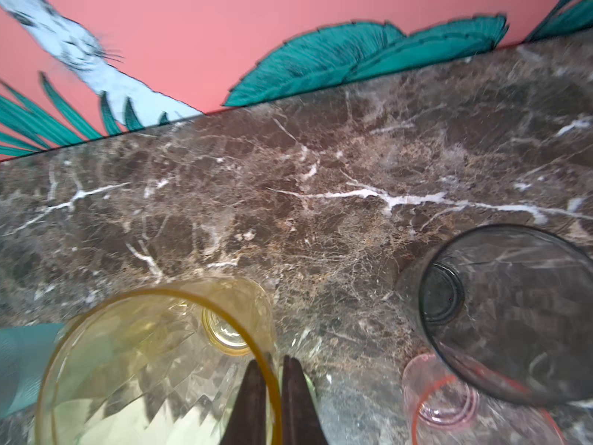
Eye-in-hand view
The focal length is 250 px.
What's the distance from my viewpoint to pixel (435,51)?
about 12.3 inches
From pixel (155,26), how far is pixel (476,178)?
about 14.3 inches
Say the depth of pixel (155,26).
about 9.8 inches
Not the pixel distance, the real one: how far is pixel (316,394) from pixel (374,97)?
about 12.9 inches
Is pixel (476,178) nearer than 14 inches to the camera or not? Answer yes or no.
yes
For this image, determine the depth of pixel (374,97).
about 12.5 inches
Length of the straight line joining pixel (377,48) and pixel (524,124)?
about 6.7 inches
